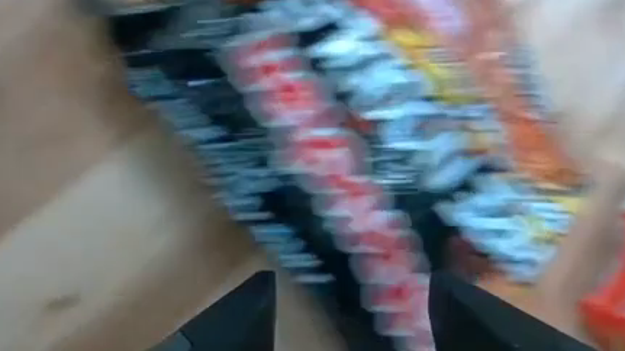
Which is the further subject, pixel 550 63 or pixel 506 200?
pixel 550 63

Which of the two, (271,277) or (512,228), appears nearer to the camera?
(271,277)

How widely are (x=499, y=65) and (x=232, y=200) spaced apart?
9.0 cm

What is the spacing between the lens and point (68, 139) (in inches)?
4.24

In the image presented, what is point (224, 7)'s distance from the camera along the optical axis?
111 mm

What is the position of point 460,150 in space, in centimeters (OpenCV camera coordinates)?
(4.0, -0.7, 12.8)

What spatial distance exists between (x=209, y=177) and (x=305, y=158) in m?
0.029

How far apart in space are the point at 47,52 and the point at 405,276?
98 mm

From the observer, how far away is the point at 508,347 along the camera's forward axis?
0.070 metres

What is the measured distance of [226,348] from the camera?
0.217 feet

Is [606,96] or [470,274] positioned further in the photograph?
[606,96]

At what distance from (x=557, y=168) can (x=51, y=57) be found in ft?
0.483

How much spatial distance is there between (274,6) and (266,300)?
0.221 ft

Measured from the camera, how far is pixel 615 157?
0.244m

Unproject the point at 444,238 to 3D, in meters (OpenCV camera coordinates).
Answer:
(0.034, 0.017, 0.121)

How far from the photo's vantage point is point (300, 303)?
134mm

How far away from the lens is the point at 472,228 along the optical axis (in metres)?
0.127

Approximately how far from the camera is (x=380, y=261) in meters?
0.114

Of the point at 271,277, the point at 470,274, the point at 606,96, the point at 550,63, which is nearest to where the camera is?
the point at 271,277

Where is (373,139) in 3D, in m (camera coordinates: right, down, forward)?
(0.015, -0.009, 0.116)

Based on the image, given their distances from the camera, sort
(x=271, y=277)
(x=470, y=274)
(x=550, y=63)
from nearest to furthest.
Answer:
(x=271, y=277) < (x=470, y=274) < (x=550, y=63)

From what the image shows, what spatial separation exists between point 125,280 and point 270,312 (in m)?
0.041

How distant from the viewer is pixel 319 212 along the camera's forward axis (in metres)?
0.112
